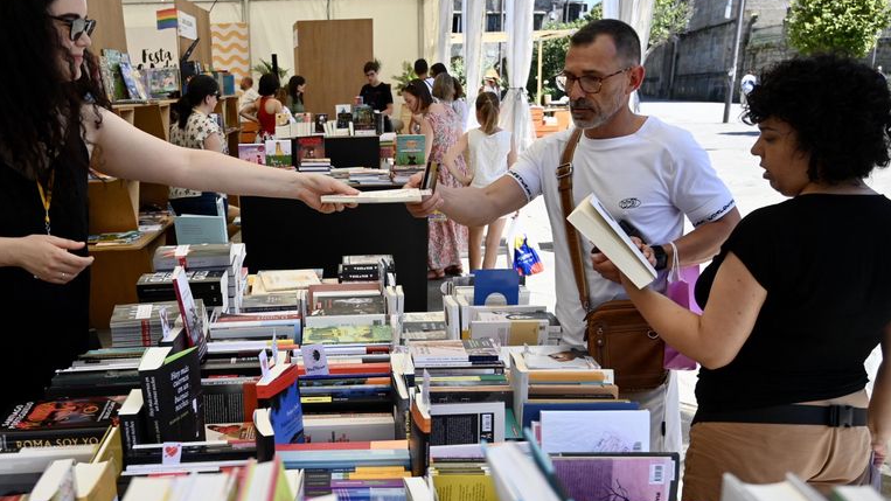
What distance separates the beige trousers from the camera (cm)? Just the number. 169
